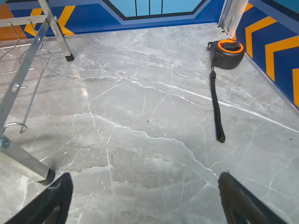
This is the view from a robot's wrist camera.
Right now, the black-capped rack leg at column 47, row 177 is 5.4 inches from the gripper tips.
